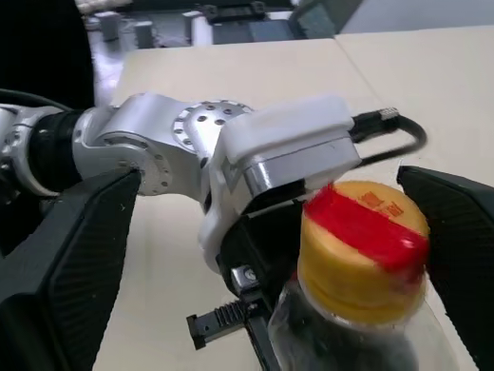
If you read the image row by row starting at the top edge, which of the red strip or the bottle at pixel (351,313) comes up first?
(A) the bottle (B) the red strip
B

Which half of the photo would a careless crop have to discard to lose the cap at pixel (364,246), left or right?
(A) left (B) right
B

